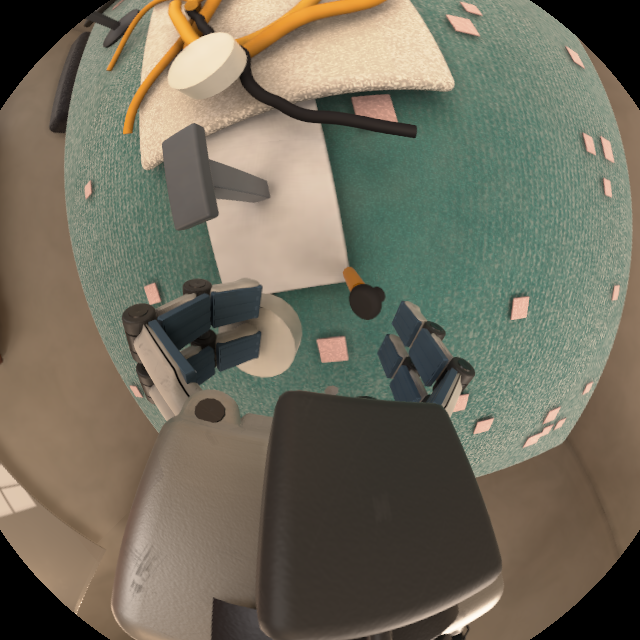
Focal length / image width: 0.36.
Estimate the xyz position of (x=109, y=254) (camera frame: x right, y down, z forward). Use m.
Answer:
(-0.308, -0.096, 0.228)

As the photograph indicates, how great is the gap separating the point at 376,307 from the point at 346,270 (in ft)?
0.229

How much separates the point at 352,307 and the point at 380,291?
0.054 ft

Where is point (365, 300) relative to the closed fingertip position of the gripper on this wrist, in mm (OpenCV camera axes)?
(26, -6, -44)

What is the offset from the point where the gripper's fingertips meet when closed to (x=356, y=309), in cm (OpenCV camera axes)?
(2.3, -0.2, -3.7)

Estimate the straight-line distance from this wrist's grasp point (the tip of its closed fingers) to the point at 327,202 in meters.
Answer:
0.091

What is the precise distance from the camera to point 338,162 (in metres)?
0.164

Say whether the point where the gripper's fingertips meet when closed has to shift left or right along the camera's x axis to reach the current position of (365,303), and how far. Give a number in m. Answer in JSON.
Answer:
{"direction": "right", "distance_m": 0.027}

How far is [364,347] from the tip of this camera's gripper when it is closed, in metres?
0.103

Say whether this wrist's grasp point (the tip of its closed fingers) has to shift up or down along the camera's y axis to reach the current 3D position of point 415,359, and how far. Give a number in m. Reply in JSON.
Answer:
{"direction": "down", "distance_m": 0.025}

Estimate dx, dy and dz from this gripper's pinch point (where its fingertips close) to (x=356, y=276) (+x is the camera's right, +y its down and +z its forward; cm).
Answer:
(2.8, -2.4, -0.7)

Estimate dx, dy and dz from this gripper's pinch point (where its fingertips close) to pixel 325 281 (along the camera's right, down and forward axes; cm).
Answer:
(1.0, -2.9, 4.2)

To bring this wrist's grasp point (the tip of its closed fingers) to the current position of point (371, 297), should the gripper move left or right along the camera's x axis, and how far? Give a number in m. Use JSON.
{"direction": "right", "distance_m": 0.029}

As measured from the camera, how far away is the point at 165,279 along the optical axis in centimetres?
23.2

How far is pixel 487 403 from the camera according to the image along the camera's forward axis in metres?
0.247

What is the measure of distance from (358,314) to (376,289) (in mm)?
16

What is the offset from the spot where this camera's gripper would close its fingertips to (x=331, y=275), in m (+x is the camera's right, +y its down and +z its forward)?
(0.015, -0.034, 0.040)

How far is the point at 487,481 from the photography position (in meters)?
1.186

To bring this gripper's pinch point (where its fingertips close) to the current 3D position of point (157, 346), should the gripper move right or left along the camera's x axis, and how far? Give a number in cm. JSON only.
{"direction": "left", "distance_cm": 4.7}

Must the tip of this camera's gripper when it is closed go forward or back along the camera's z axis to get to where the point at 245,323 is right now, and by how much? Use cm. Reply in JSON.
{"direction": "back", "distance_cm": 1.9}
